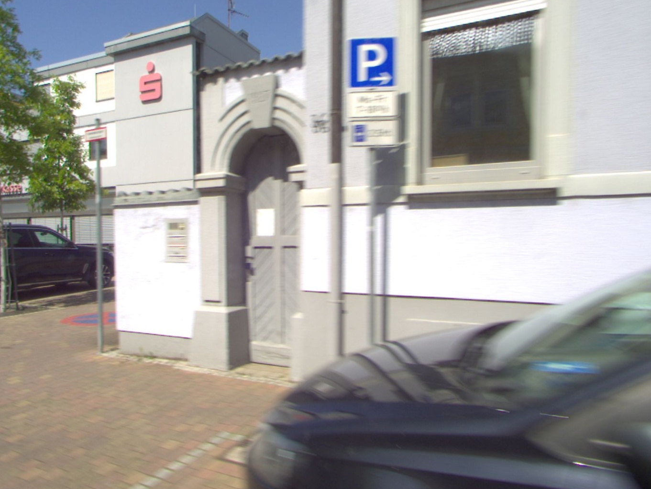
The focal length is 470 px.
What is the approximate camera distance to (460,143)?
8721mm

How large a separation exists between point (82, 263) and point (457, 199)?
36.1 ft

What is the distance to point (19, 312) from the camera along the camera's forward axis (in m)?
8.67

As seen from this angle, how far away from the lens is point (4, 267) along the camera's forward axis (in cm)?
918

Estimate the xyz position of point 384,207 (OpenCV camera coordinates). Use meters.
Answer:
(0.54, -0.33, 4.41)

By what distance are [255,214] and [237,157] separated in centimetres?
67

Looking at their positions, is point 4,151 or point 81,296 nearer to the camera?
point 4,151

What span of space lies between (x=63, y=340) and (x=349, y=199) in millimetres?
4598

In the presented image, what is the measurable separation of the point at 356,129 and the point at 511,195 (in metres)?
1.37

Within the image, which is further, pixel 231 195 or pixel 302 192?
pixel 231 195

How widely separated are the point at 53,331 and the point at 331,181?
527 centimetres

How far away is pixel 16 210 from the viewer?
75.8 feet

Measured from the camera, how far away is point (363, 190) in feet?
14.6

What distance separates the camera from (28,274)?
10.8m

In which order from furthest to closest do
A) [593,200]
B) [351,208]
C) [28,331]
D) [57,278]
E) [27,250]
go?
[57,278] > [27,250] > [28,331] > [351,208] > [593,200]

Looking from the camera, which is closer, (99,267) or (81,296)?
(81,296)

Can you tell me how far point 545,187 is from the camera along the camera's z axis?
386cm

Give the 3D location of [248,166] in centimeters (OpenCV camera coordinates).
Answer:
(-91, -89, 549)

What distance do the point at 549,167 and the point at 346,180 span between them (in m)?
1.69

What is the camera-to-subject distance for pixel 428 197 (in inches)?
166

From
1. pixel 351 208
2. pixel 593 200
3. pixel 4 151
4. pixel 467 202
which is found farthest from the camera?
pixel 4 151

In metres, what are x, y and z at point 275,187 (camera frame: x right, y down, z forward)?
(-0.58, -0.63, 5.34)

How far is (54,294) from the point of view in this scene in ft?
36.6
